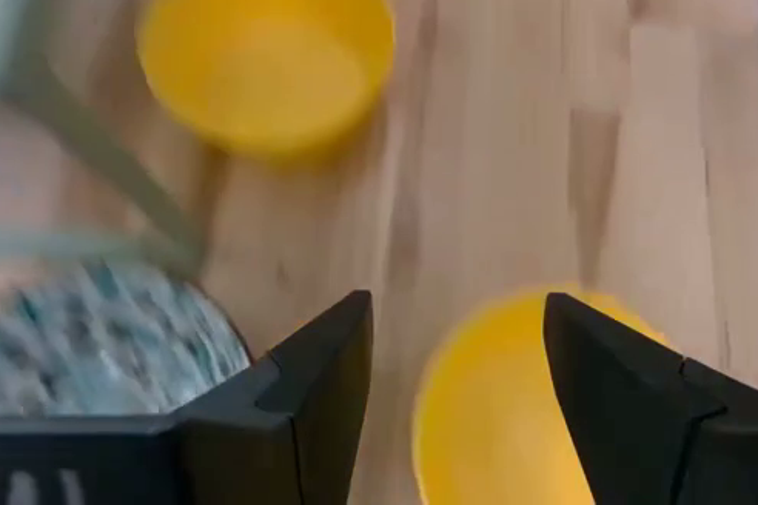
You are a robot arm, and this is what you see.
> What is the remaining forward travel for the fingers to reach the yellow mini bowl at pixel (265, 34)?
208 mm
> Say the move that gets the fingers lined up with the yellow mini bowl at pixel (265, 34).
Left by 100 mm, up by 65 mm
